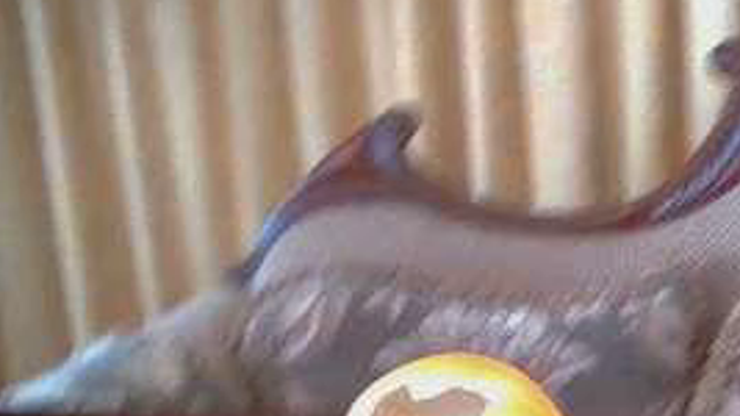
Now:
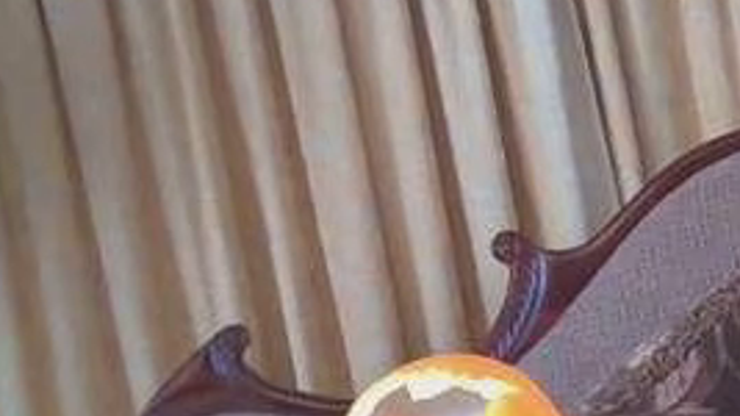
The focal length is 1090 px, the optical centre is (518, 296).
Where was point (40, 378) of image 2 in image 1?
[210, 128]
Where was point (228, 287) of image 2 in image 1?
[411, 58]
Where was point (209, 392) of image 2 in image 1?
[365, 180]
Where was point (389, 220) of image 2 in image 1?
[598, 5]
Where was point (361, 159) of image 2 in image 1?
out of view
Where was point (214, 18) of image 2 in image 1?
out of view
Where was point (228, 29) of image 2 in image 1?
out of view
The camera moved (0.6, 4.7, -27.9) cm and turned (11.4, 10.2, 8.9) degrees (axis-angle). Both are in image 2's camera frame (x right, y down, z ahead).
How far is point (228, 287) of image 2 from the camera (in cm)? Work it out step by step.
Same point in image 1: (411, 58)
Lens distortion: small
Corrected for the turn = (411, 58) rotated by (-11.4, -10.2, -8.9) degrees = (195, 309)
Parallax in x = 195 − 228 = -33 px
Pixels from centre = 195 − 518 = -323 px
Depth = (focal length × move right − pixels from centre × move ahead) / parallax = (1090 × 0.6 − (-323) × (-27.9)) / (-33) = (654 − 9011.7) / (-33) = -8357.7 / (-33) = 253.3 cm
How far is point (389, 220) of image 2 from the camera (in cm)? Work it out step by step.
Same point in image 1: (598, 5)
Lens distortion: small
Corrected for the turn = (598, 5) rotated by (-11.4, -10.2, -8.9) degrees = (376, 233)
Parallax in x = 376 − 389 = -13 px
Pixels from centre = 376 − 518 = -142 px
Depth = (focal length × move right − pixels from centre × move ahead) / parallax = (1090 × 0.6 − (-142) × (-27.9)) / (-13) = (654 − 3961.8) / (-13) = -3307.8 / (-13) = 254.4 cm
